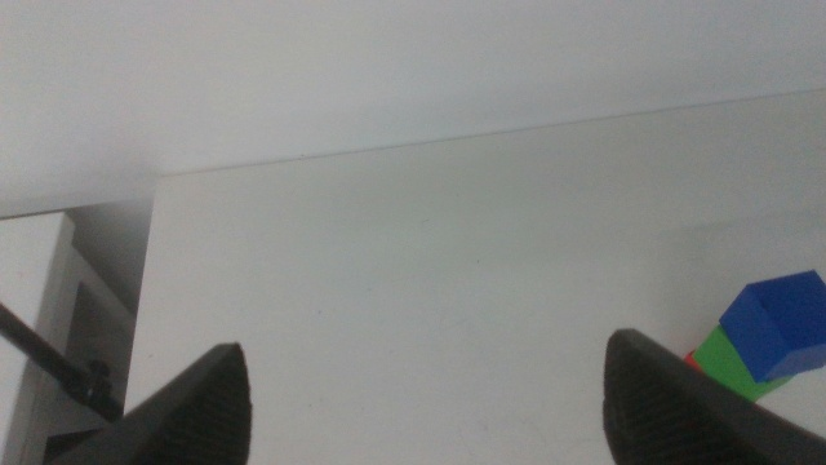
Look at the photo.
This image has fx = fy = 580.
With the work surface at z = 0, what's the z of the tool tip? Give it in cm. The tool tip's height over the work surface is 37.2 centimeters.
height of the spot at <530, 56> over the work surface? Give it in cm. The spot at <530, 56> is 10.6 centimeters above the work surface.
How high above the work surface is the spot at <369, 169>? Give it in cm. Relative to the work surface, the height of the spot at <369, 169> is 0.0 centimeters.
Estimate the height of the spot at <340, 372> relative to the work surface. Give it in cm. Measured up from the work surface, the spot at <340, 372> is at 0.0 centimeters.
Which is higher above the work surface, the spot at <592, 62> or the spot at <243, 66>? The one that's higher is the spot at <243, 66>.
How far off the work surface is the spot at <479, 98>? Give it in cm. The spot at <479, 98> is 5.9 centimeters above the work surface.
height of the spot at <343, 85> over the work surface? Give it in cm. Relative to the work surface, the height of the spot at <343, 85> is 10.3 centimeters.
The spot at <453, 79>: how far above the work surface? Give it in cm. Measured up from the work surface, the spot at <453, 79> is at 9.1 centimeters.
